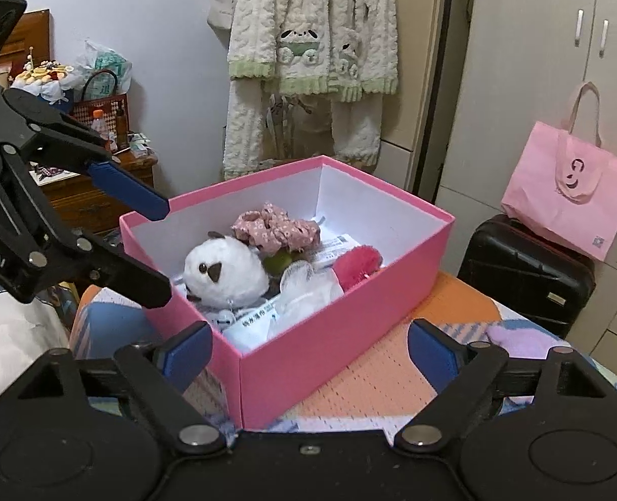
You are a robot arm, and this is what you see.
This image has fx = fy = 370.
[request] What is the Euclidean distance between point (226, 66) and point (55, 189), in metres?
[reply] Around 0.897m.
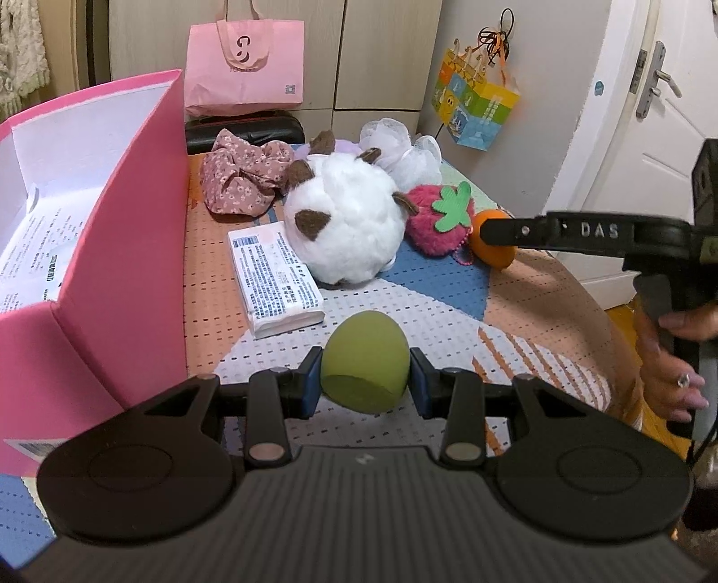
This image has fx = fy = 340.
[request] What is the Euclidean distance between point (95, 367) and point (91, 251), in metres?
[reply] Around 0.027m.
